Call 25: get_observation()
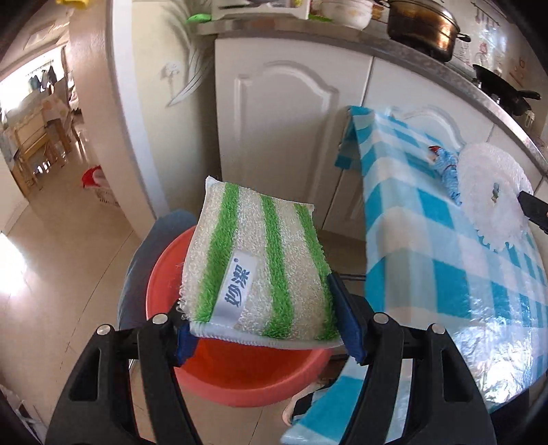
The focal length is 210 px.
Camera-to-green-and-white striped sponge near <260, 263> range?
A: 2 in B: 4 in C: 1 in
B
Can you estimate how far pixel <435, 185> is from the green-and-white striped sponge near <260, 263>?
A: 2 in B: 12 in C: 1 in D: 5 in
B
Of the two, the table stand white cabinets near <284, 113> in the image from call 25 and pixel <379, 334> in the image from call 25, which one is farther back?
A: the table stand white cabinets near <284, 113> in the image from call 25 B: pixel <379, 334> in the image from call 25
A
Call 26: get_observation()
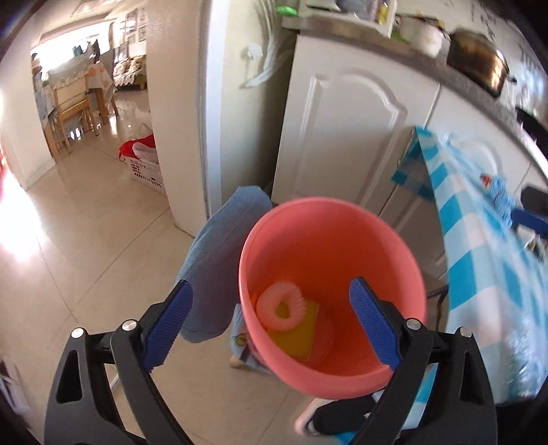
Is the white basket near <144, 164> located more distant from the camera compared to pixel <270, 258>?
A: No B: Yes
B
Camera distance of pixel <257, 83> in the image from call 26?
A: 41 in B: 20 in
B
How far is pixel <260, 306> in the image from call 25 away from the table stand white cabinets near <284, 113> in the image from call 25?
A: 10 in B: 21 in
B
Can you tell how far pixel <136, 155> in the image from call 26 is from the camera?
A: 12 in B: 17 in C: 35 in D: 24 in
C
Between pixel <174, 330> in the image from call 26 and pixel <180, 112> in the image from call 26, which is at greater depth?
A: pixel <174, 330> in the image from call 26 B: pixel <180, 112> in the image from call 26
B
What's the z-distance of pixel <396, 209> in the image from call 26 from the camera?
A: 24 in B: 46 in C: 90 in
A
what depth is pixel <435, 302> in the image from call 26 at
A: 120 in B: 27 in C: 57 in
B
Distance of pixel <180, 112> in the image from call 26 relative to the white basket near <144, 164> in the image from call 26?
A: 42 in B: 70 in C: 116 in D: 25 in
D
